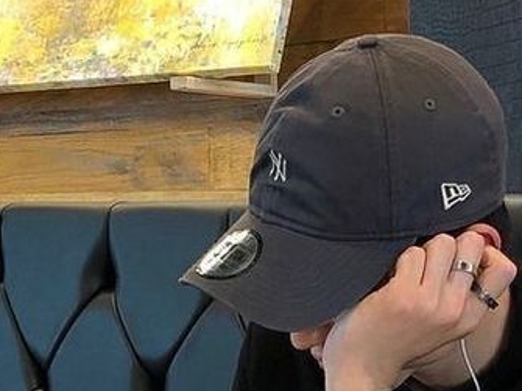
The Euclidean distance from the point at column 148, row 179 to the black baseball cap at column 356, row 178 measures 104 centimeters.
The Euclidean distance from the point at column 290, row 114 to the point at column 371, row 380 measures 21 centimeters.
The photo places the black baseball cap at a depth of 141 centimeters.
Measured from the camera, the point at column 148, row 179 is 241 centimeters away.
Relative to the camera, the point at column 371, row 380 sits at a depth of 142 centimeters.
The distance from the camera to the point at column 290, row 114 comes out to 144 centimeters.
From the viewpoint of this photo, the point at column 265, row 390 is 167 centimeters away.
